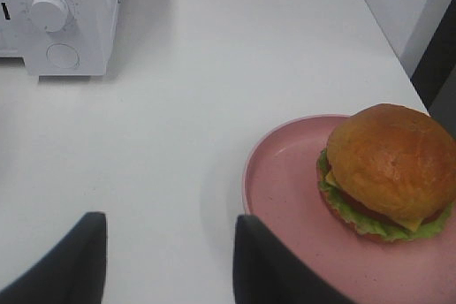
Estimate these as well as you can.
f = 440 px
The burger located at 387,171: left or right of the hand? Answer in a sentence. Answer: Relative to the end effector, the burger located at 387,171 falls on the right.
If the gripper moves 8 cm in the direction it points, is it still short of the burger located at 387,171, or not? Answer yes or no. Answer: Yes.
